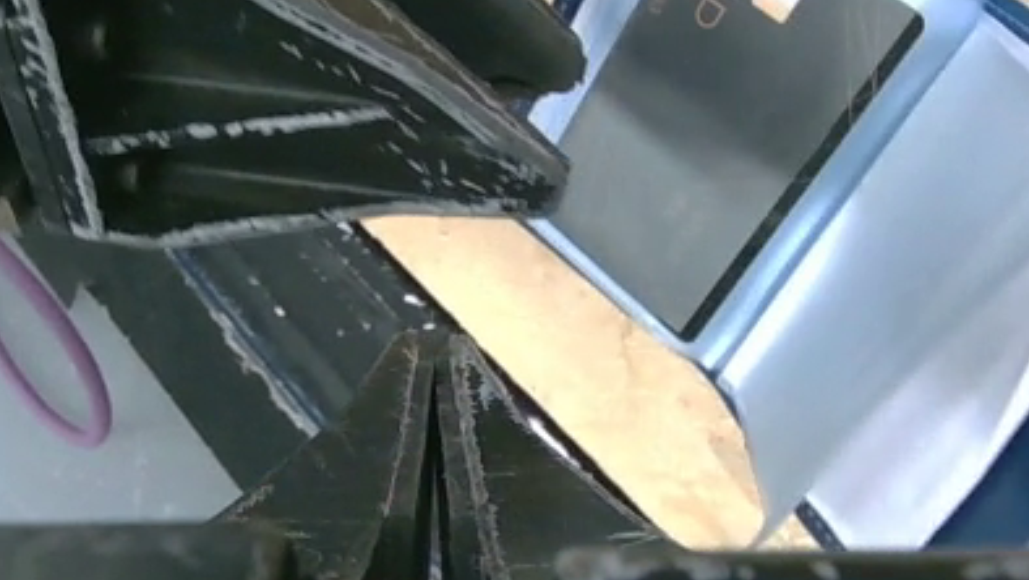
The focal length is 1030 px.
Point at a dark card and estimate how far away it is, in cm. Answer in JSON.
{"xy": [756, 45], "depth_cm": 20.8}
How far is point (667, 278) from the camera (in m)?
0.229
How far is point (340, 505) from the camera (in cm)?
8.4
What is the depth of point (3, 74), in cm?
14.6
